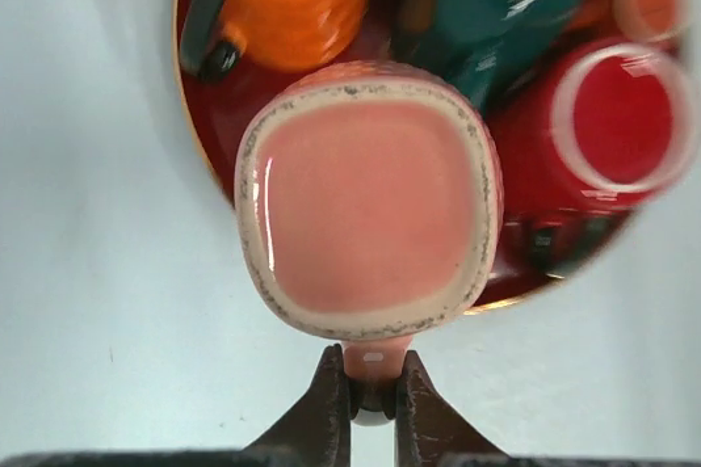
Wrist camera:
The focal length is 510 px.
Q: To get to the dark green ceramic mug seen at (475, 32), must the orange mug seen at (292, 25) move right or left in the picture?
A) right
B) left
A: A)
Q: Is the width of the salmon mug seen at (368, 169) under 2 centimeters?
A) Yes
B) No
A: B)
Q: In terms of the image's left and right, which way does the salmon mug seen at (368, 169) go to reach the dark green ceramic mug seen at (475, 32)?
A) left
B) right
A: B)
Q: Should the salmon mug seen at (368, 169) go down or up in the frame in order to reach the orange mug seen at (292, 25)?
A) down
B) up
A: B)
Q: In this photo, would you say the dark green ceramic mug seen at (475, 32) is down or up from the salmon mug seen at (368, 169)?
A) down
B) up
A: B)
Q: Look at the dark green ceramic mug seen at (475, 32). Is the salmon mug seen at (368, 169) closer to the camera than that, or farther?
A) closer
B) farther
A: A)
